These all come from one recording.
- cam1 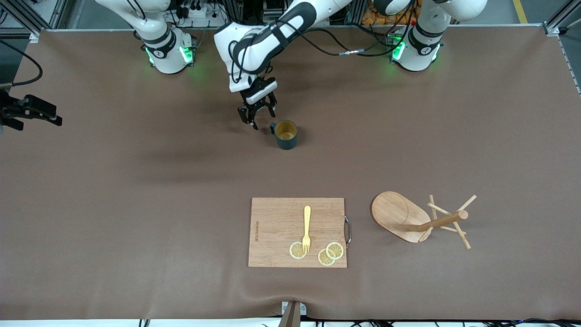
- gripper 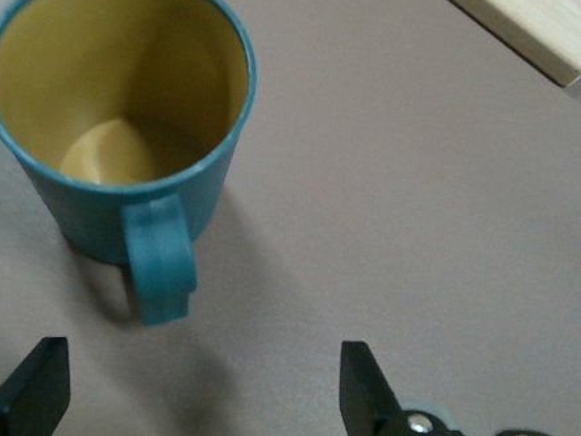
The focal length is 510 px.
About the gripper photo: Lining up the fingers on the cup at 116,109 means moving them 47 mm left and 89 mm up.
